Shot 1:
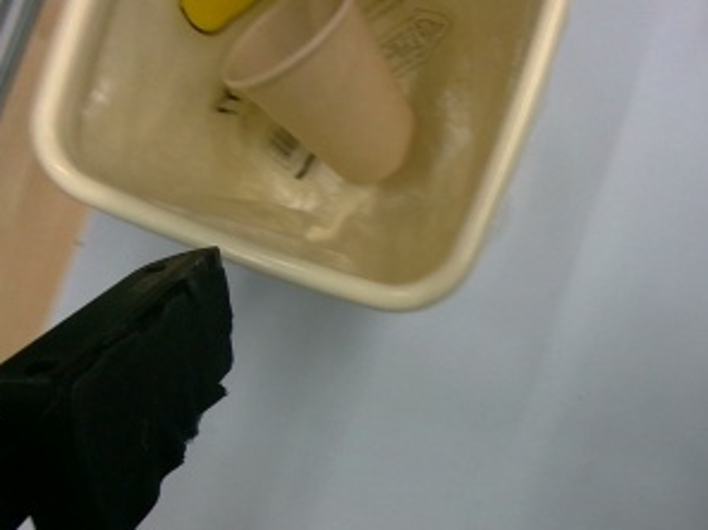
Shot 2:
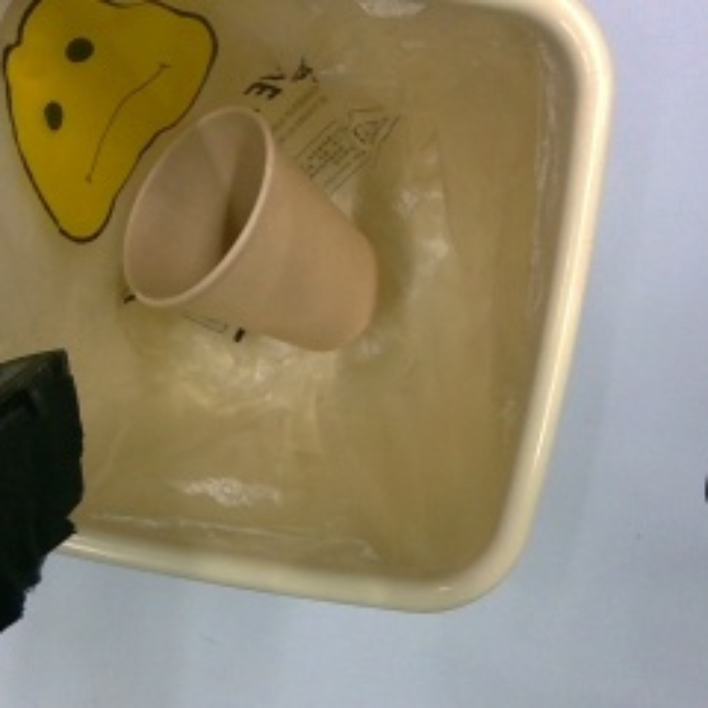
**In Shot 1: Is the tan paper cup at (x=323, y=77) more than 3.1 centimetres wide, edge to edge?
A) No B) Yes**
B)

